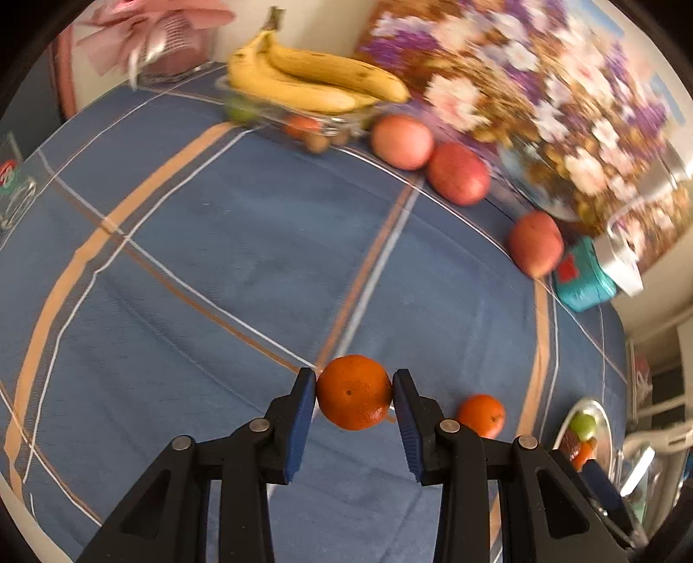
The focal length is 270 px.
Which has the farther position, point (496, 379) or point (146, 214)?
point (496, 379)

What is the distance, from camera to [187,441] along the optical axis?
0.200 feet

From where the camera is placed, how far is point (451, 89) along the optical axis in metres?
0.22

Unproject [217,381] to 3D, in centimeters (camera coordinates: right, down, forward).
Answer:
(-8.2, 4.8, 14.5)

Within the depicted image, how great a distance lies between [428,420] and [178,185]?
256 millimetres

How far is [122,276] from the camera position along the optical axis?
0.474 feet

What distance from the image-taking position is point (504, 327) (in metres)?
0.23

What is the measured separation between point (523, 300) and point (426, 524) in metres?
0.24

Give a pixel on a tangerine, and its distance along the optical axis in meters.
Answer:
[354, 392], 0.107 meters

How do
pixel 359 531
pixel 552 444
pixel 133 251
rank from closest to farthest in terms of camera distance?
pixel 359 531
pixel 133 251
pixel 552 444

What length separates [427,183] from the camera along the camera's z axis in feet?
0.92

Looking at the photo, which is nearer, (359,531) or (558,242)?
(359,531)

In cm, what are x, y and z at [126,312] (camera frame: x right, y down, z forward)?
(-15.7, 0.6, 13.7)

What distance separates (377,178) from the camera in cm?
25.3

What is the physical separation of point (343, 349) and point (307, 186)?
0.15 meters

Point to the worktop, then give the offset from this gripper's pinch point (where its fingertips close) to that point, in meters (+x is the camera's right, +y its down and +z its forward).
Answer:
[217, 282], offset (-0.092, -0.050, 0.038)

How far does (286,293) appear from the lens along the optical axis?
181 millimetres

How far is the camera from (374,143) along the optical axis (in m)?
0.26

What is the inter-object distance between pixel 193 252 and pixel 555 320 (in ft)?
1.28
